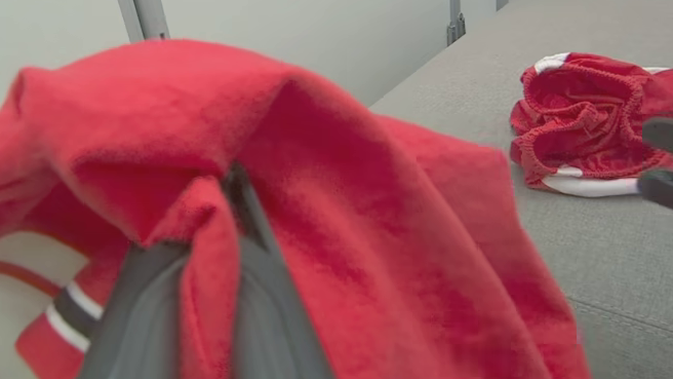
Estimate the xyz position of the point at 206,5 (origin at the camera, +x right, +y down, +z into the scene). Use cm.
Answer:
(-20.6, -30.1, 77.6)

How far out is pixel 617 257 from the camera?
17.22 inches

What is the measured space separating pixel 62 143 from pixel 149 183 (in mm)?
15

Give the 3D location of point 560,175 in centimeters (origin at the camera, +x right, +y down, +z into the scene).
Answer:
(18.7, -1.4, 48.2)

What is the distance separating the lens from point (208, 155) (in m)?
0.080

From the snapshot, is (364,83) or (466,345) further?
(364,83)

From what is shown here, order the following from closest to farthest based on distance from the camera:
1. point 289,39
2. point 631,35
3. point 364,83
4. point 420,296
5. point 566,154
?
point 420,296, point 566,154, point 631,35, point 289,39, point 364,83

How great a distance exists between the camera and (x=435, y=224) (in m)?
0.125

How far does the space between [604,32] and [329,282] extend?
0.840m

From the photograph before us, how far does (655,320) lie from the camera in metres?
0.405

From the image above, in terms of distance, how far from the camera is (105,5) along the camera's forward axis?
2.034ft

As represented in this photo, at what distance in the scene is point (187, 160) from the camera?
78mm

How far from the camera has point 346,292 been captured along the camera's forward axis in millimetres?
107

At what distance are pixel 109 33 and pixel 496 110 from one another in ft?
1.668

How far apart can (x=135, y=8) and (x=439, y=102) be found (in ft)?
1.467

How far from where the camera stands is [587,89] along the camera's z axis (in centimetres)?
49.2

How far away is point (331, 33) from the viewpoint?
1097 millimetres

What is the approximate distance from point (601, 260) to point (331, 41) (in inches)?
31.14

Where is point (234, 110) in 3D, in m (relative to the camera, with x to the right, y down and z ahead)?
(-0.018, -0.014, 0.086)

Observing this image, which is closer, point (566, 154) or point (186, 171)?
point (186, 171)

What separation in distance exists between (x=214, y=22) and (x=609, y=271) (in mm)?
639

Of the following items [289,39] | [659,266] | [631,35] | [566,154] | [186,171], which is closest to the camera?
[186,171]

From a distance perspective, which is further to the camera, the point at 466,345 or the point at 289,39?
the point at 289,39
